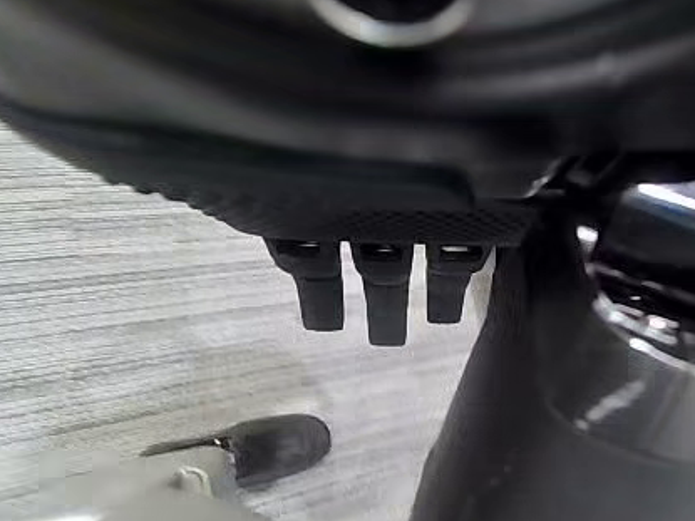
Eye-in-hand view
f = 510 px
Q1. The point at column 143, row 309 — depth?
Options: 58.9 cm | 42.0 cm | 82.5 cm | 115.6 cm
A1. 58.9 cm

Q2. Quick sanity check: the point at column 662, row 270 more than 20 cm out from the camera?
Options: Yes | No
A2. No

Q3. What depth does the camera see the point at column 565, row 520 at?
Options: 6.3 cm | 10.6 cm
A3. 6.3 cm

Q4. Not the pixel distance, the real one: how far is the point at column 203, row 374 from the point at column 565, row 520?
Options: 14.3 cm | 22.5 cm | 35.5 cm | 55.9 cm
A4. 55.9 cm

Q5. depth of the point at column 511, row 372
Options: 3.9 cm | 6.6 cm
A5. 6.6 cm

